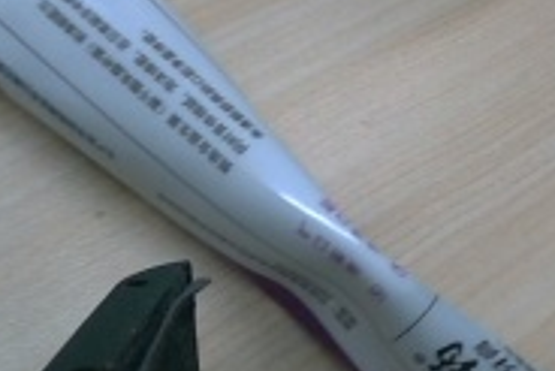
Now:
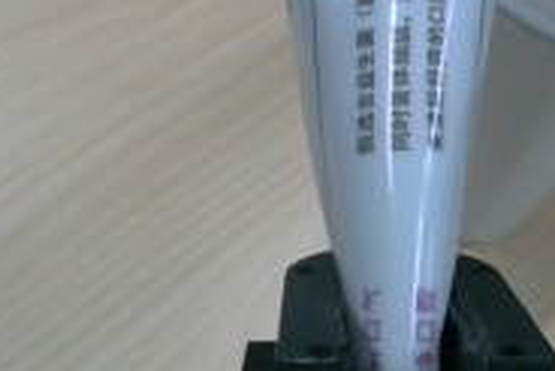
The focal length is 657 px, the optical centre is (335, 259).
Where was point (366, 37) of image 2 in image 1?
moved
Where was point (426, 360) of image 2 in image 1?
moved
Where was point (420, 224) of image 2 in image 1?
moved
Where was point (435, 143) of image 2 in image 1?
moved
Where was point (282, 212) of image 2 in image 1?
out of view
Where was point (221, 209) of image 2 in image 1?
out of view
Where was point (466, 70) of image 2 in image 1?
moved
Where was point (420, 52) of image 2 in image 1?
moved
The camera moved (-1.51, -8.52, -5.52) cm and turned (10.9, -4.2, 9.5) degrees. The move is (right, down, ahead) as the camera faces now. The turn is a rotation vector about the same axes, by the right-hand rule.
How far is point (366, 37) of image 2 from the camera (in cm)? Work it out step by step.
In image 1: it moved, so can't triangulate
Depth ≈ 7.9 cm
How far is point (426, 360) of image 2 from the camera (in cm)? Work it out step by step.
In image 1: it moved, so can't triangulate
Depth ≈ 8.7 cm
